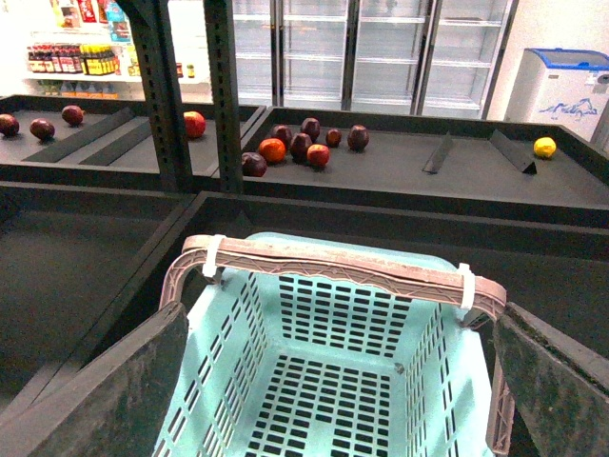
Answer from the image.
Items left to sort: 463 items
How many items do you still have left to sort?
463 items
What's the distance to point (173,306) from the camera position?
Around 3.8 inches
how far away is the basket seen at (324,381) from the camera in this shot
Around 21.7 inches
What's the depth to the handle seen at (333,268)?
Around 11.7 inches
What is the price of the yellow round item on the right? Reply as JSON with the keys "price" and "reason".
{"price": null, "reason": "can't tell the price from the photo"}
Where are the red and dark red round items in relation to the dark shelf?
The red and dark red round items are on top of the dark shelf.
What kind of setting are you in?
A shop or supermarket-like scene
